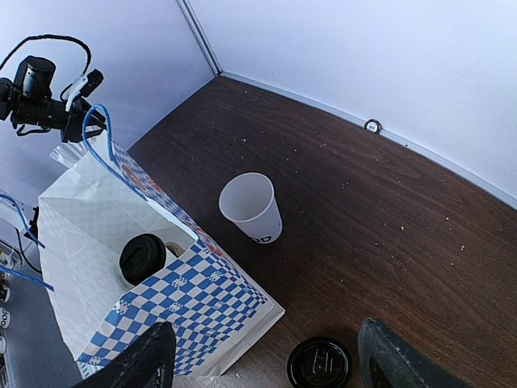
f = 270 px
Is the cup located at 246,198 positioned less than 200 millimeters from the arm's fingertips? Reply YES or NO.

NO

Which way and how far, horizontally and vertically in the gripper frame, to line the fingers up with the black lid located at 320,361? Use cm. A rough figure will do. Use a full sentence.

To line the gripper up with the black lid located at 320,361 in its own frame, it should move 8 centimeters to the right and 26 centimeters down.

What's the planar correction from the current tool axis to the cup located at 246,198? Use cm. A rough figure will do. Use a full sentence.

The in-plane displacement from the gripper axis to the cup located at 246,198 amounts to 3 centimeters to the left and 11 centimeters down.

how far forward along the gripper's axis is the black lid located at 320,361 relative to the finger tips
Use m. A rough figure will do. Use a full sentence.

The along-axis distance from the fingertips to the black lid located at 320,361 works out to 0.14 meters.

